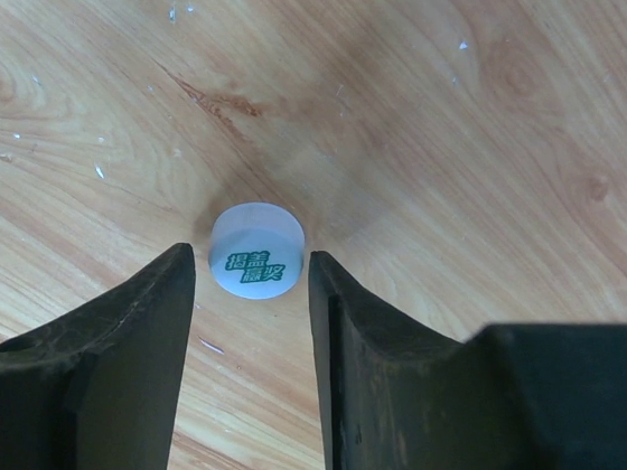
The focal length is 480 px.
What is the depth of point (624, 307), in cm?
16.7
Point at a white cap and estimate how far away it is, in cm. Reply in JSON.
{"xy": [258, 240], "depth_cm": 14.0}
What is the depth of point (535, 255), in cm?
15.5
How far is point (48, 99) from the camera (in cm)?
13.1
